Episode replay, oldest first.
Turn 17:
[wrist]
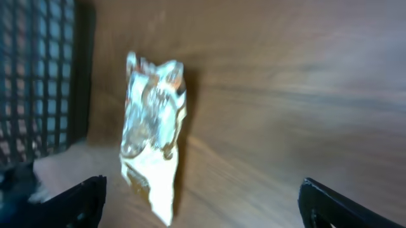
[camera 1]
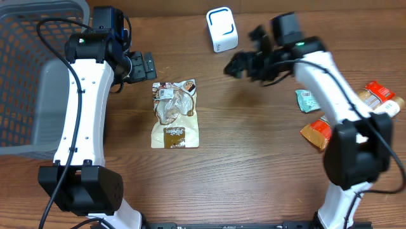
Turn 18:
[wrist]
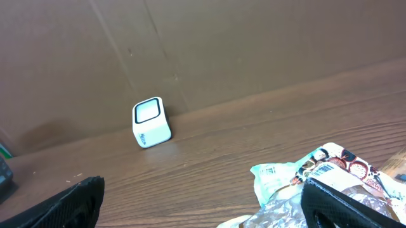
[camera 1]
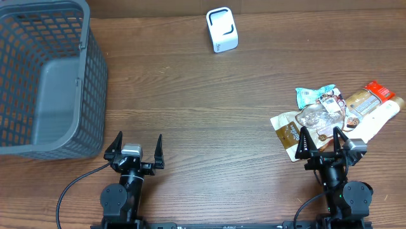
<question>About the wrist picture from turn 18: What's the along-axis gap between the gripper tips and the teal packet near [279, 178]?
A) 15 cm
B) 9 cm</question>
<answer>A</answer>
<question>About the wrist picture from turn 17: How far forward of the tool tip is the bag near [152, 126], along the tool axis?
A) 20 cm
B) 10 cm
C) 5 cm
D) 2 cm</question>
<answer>A</answer>
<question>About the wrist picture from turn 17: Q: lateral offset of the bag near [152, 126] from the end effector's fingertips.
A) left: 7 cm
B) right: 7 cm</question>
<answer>A</answer>
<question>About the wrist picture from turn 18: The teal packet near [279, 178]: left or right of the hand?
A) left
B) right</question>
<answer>B</answer>
